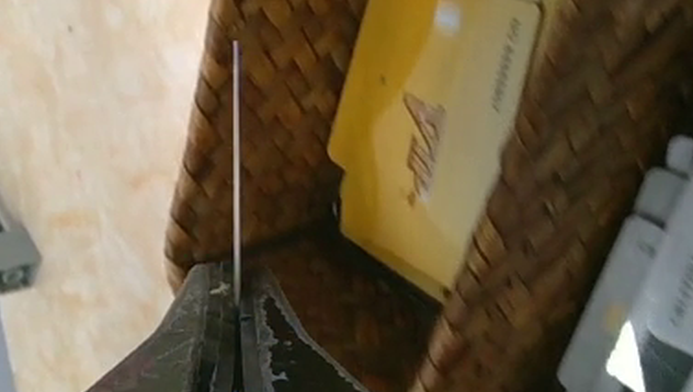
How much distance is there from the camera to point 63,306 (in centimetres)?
49.6

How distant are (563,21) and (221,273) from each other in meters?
0.073

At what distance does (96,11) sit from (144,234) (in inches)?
4.66

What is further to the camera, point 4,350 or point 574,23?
point 4,350

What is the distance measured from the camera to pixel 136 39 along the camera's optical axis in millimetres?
376

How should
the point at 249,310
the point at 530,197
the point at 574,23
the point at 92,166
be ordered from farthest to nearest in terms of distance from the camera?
the point at 92,166
the point at 530,197
the point at 574,23
the point at 249,310

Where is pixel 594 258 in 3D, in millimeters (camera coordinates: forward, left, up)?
(214, -63, -16)

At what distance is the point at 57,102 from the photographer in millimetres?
447

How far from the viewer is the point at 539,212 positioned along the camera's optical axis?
0.174 meters

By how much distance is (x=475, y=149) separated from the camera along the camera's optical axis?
0.729 ft

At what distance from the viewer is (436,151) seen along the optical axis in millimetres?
233

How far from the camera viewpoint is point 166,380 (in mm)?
88

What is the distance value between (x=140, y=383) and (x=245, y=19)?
14.5 centimetres

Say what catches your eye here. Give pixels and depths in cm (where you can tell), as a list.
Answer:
- thin card (236, 166)
- wicker tray (285, 0): 22.3 cm

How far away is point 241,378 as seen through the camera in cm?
9.9

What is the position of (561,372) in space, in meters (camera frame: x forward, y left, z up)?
(0.228, -0.058, -0.048)

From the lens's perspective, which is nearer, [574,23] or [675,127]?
[574,23]

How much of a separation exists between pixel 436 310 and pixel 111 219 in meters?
0.229
